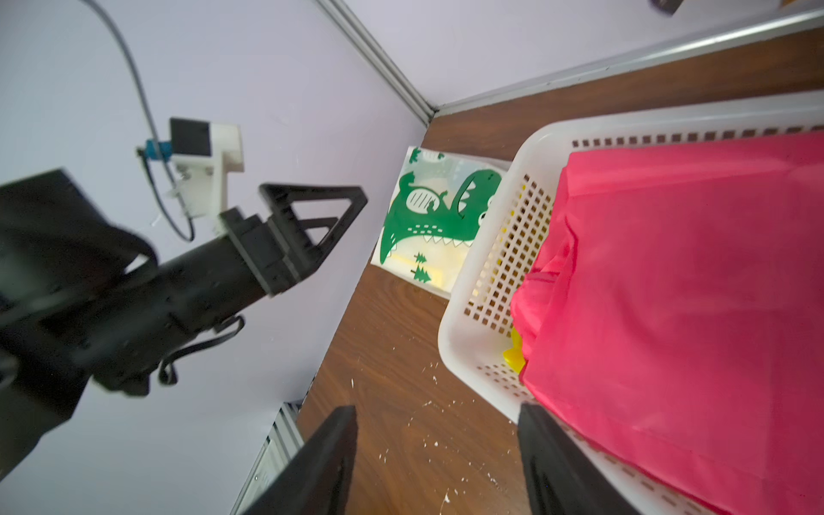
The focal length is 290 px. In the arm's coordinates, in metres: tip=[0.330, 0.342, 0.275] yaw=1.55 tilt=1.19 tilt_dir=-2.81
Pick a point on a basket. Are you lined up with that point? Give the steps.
Basket: at (459, 343)
Spot straight below the gripper: (584, 451)
Error right in the picture: about -0.095 m
Error up in the picture: about 0.092 m
Picture right, in the arm's axes = (cos(yaw), sin(yaw)) = (cos(1.55), sin(1.55)) = (0.021, 1.000)
Picture up, in the arm's axes = (-sin(yaw), cos(yaw)) = (-1.000, 0.021)
Move = error right * picture right + error up * picture up = -0.095 * (0.021, 1.000) + 0.092 * (-1.000, 0.021) = (-0.094, -0.093) m
New position = tip + move = (0.330, 0.342) + (-0.094, -0.093) = (0.236, 0.249) m
Distance to move = sqrt((-0.094)^2 + (-0.093)^2) = 0.132 m
Lined up (within 0.02 m)? 0.132 >= 0.02, so no
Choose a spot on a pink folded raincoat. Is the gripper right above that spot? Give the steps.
Pink folded raincoat: at (690, 268)
Spot straight below the gripper: (584, 451)
Error right in the picture: about 0.099 m
Error up in the picture: about 0.098 m
Picture right, in the arm's axes = (cos(yaw), sin(yaw)) = (cos(1.55), sin(1.55)) = (0.021, 1.000)
Picture up, in the arm's axes = (-sin(yaw), cos(yaw)) = (-1.000, 0.021)
Move = error right * picture right + error up * picture up = 0.099 * (0.021, 1.000) + 0.098 * (-1.000, 0.021) = (-0.096, 0.101) m
New position = tip + move = (0.330, 0.342) + (-0.096, 0.101) = (0.234, 0.443) m
Distance to move = sqrt((-0.096)^2 + 0.101^2) = 0.139 m
Lined up (within 0.02 m)? 0.139 >= 0.02, so no
